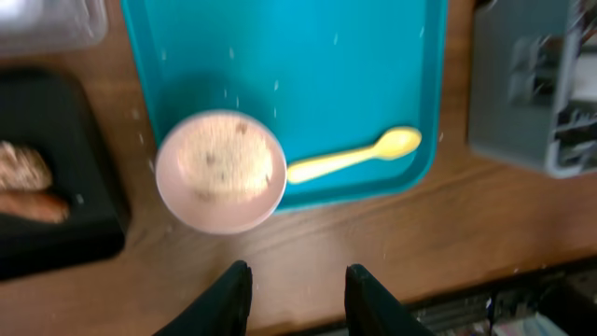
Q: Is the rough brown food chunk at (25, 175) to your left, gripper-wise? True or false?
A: true
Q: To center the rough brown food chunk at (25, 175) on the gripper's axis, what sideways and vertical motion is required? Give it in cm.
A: left 25cm, then down 5cm
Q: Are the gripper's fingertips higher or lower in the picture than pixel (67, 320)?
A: higher
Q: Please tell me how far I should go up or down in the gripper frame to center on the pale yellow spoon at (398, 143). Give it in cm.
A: down 5cm
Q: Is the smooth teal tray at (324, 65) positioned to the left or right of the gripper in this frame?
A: right
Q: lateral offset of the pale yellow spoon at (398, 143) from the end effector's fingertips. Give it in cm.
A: right 11cm
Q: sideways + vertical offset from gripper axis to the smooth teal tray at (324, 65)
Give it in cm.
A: right 3cm, then up 3cm
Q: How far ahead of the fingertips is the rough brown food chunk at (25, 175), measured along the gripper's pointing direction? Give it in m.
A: 0.17m
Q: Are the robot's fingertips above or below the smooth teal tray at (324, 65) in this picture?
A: below
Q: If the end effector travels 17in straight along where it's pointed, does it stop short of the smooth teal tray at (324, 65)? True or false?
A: false
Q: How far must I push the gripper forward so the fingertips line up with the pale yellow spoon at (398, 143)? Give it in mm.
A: 254mm
